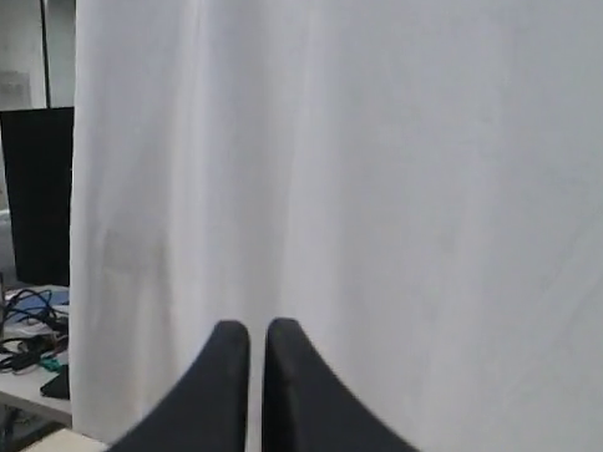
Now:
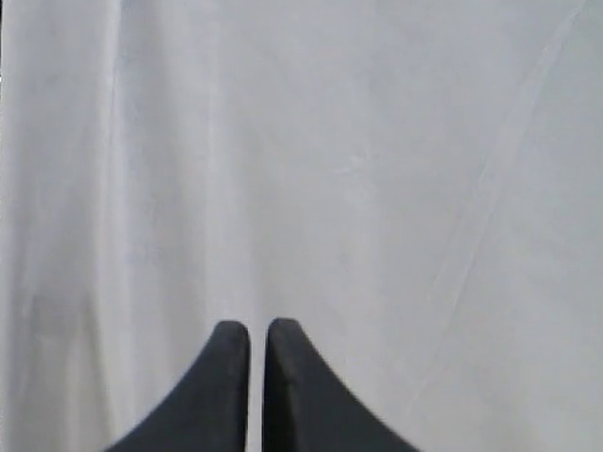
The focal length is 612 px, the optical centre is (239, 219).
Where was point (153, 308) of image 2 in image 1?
[229, 263]
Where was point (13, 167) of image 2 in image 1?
[89, 91]
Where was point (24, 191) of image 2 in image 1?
[100, 118]
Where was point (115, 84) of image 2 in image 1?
[204, 7]
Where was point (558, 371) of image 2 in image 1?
out of view
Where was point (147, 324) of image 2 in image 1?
[222, 278]
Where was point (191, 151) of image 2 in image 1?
[286, 98]
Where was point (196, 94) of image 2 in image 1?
[298, 29]
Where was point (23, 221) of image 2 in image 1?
[98, 150]
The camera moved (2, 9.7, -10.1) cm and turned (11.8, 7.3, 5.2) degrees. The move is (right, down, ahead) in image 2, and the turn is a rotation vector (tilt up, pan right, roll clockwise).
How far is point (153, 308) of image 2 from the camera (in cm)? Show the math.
Same point in image 1: (229, 263)
Lens distortion: small
Corrected for the turn = (229, 263) rotated by (-11.8, -7.3, -5.2) degrees = (159, 399)
Parallax in y = 399 - 308 = 91 px
Pixels from centre = 399 - 219 = 180 px
Depth = (focal length * move down - pixels from centre * move ahead) / parallax = (612 * 9.7 - 180 * (-10.1)) / 91 = (5936.4 - (-1818)) / 91 = 7754.4 / 91 = 85.2 cm
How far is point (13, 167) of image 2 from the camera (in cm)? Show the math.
Same point in image 1: (89, 91)
Lens distortion: small
Corrected for the turn = (89, 91) rotated by (-11.8, -7.3, -5.2) degrees = (1, 234)
Parallax in y = 234 - 167 = 67 px
Pixels from centre = 234 - 219 = 15 px
Depth = (focal length * move down - pixels from centre * move ahead) / parallax = (612 * 9.7 - 15 * (-10.1)) / 67 = (5936.4 - (-151.5)) / 67 = 6087.9 / 67 = 90.9 cm
